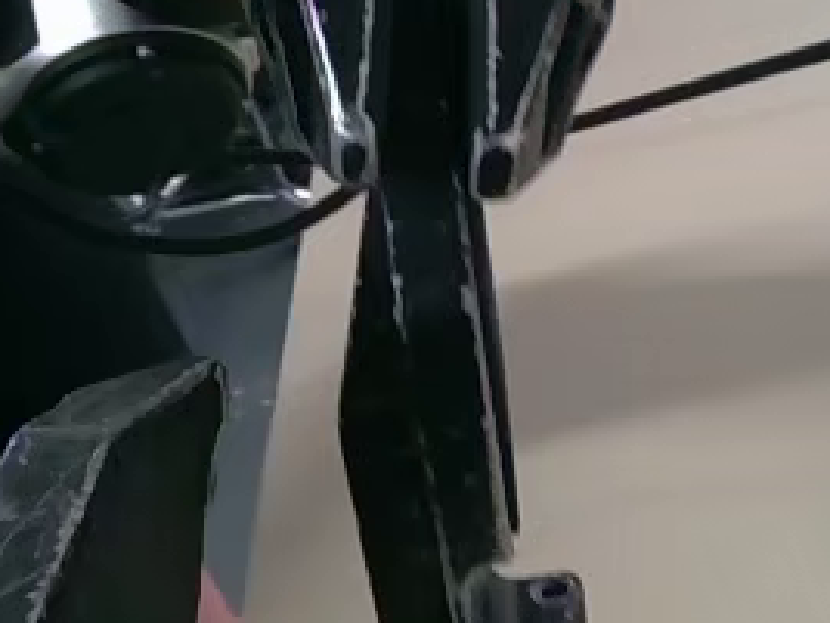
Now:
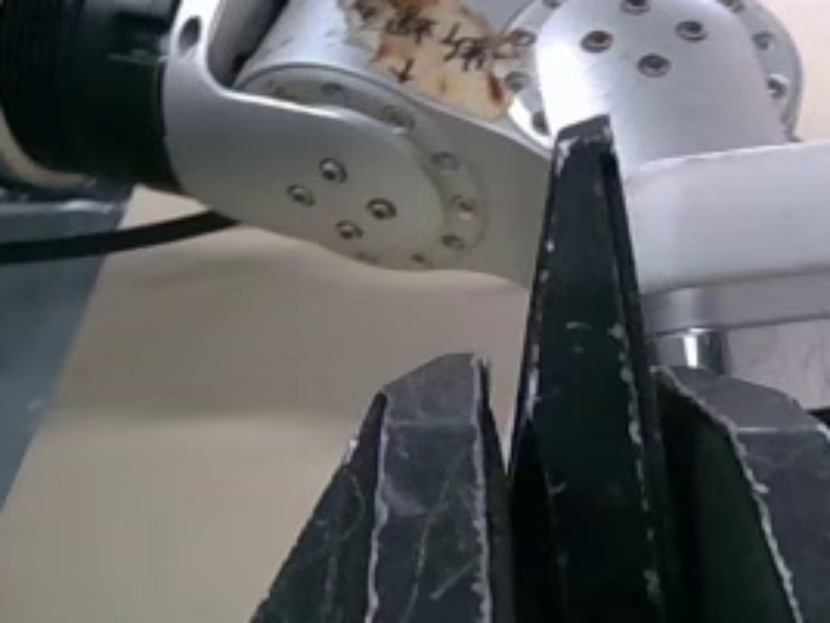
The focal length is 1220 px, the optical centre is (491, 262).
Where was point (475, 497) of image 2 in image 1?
on the gripper
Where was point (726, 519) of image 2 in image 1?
on the gripper
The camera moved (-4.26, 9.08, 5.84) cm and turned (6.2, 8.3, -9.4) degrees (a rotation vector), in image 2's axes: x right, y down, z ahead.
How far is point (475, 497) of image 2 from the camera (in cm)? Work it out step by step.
Same point in image 1: it moves with the camera, so can't triangulate
Depth by eye ≈ 7.0 cm
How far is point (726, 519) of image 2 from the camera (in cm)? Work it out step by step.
Same point in image 1: it moves with the camera, so can't triangulate
Depth by eye ≈ 7.6 cm
